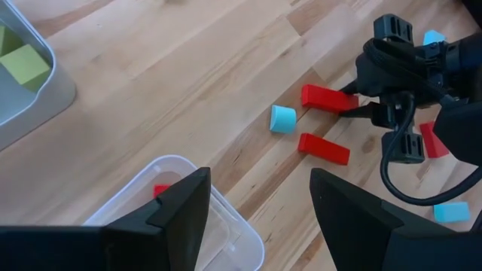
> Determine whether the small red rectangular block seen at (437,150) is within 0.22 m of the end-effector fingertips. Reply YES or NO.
NO
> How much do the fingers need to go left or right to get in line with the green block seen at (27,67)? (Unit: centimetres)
21.4 cm left
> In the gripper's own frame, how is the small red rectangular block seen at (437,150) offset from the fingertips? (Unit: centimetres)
32.0 cm right / 10.5 cm down / 28.2 cm forward
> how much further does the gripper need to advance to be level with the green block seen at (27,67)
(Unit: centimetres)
14.0 cm
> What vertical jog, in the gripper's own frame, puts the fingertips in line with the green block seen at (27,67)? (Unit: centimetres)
4.0 cm up
